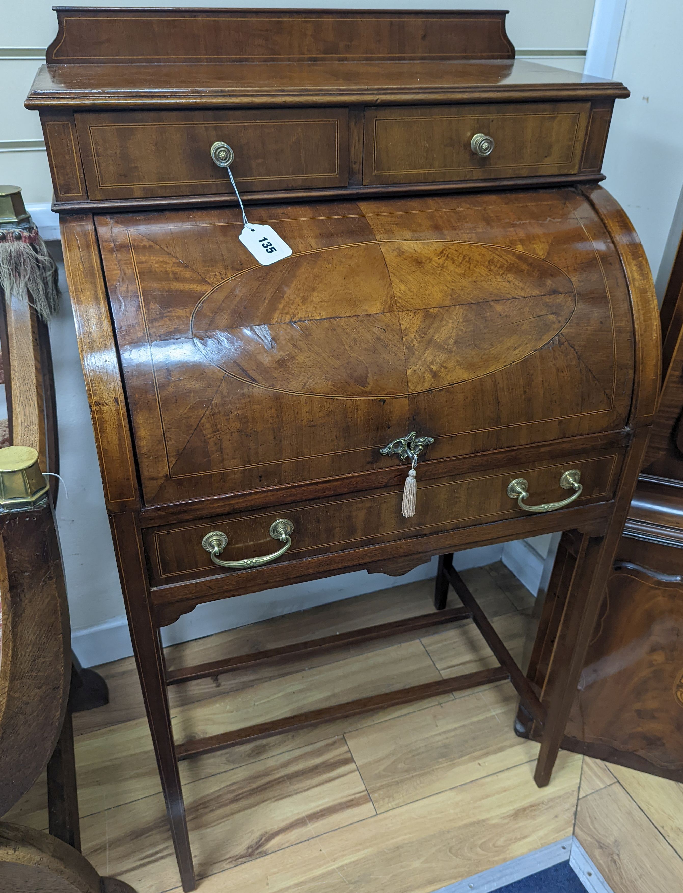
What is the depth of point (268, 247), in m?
0.939
